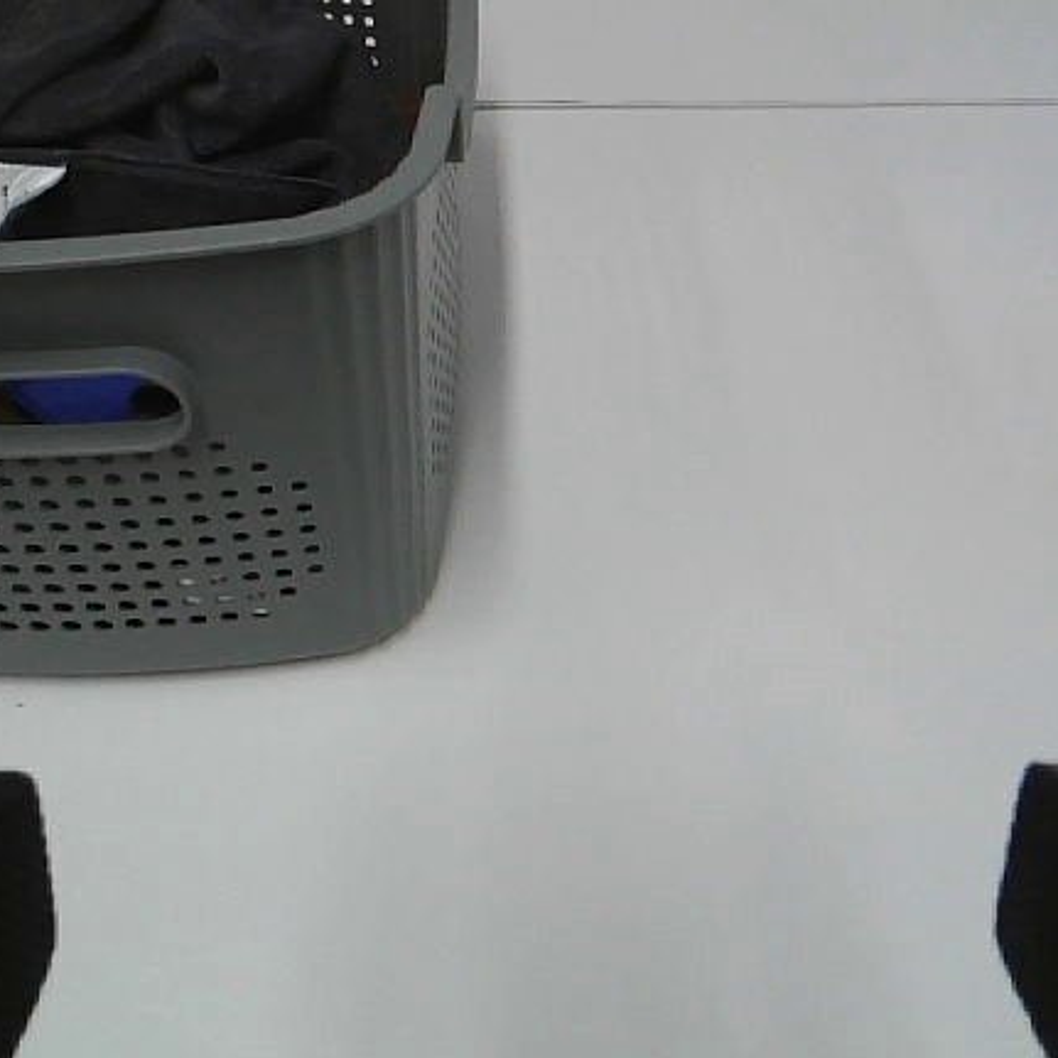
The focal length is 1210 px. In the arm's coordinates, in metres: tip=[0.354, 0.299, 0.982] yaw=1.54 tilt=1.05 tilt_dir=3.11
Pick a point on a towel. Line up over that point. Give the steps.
Towel: at (138, 87)
Going straight down, the gripper lands: below the picture
Offset right in the picture ≈ -0.149 m
Offset up in the picture ≈ 0.392 m
Picture right, in the arm's axes = (cos(yaw), sin(yaw)) = (cos(1.54), sin(1.54)) = (0.031, 1.000)
Picture up, in the arm's axes = (-sin(yaw), cos(yaw)) = (-1.000, 0.031)
Move = offset right × picture right + offset up × picture up = -0.149 × (0.031, 1.000) + 0.392 × (-1.000, 0.031) = (-0.397, -0.137) m
Goal = tip + move = (0.354, 0.299) + (-0.397, -0.137) = (-0.043, 0.162) m
Length of the move = √((-0.397)² + (-0.137)²) = 0.420 m
Lined up to begin with (within 0.02 m)? 0.420 ≥ 0.02, so no
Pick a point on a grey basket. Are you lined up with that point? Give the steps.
Grey basket: at (239, 492)
Going straight down, the gripper lands: below the picture
Offset right in the picture ≈ -0.082 m
Offset up in the picture ≈ 0.188 m
Picture right, in the arm's axes = (cos(yaw), sin(yaw)) = (cos(1.54), sin(1.54)) = (0.031, 1.000)
Picture up, in the arm's axes = (-sin(yaw), cos(yaw)) = (-1.000, 0.031)
Move = offset right × picture right + offset up × picture up = -0.082 × (0.031, 1.000) + 0.188 × (-1.000, 0.031) = (-0.191, -0.076) m
Goal = tip + move = (0.354, 0.299) + (-0.191, -0.076) = (0.163, 0.223) m
Length of the move = √((-0.191)² + (-0.076)²) = 0.206 m
Lined up (within 0.02 m)? 0.206 ≥ 0.02, so no
